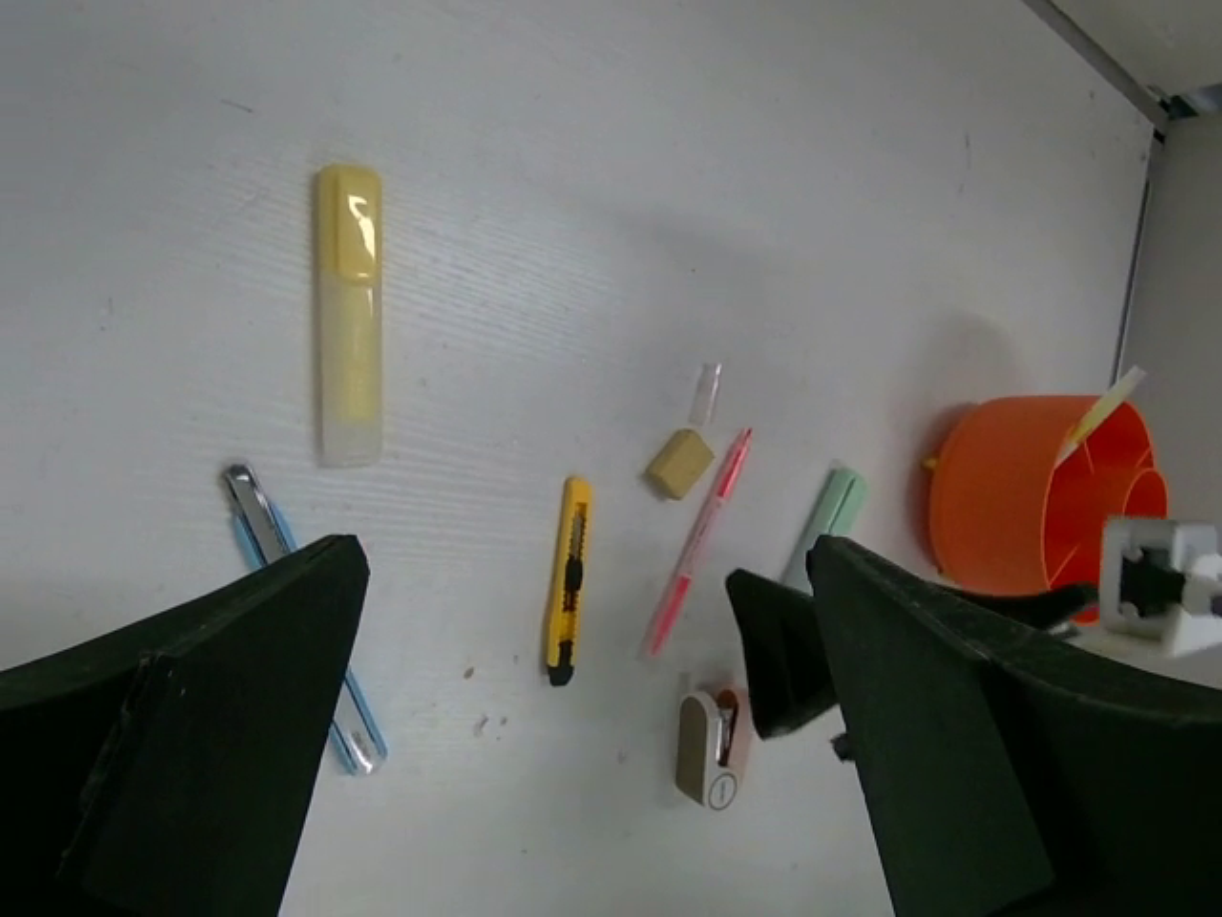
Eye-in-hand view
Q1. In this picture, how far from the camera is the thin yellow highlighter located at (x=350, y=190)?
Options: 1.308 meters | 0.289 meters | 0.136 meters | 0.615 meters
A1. 0.289 meters

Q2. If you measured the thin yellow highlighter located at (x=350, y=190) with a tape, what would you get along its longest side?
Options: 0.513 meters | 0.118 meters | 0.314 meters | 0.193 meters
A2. 0.118 meters

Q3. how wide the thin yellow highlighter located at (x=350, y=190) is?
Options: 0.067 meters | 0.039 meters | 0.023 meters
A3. 0.023 meters

